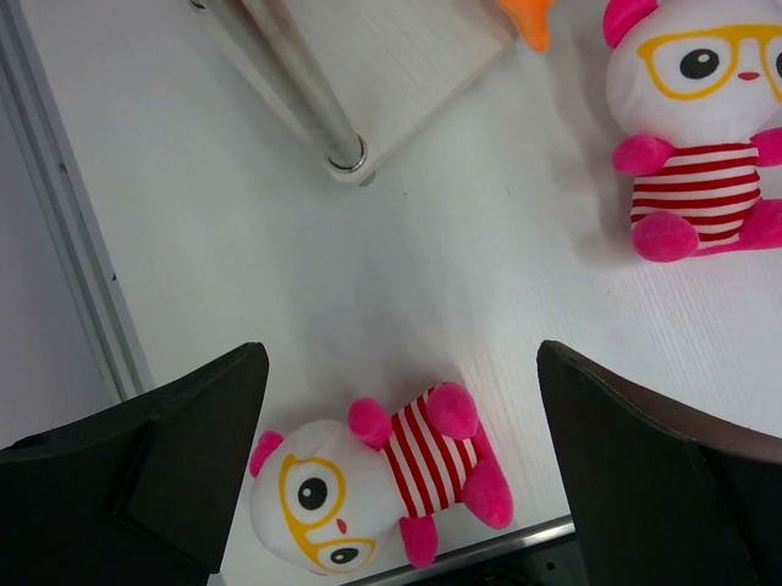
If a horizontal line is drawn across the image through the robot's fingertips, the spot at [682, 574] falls below it.
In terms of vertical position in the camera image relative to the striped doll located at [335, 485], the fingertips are further up.
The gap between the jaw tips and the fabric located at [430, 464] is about 21.9 centimetres.
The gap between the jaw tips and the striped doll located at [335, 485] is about 21.5 centimetres.
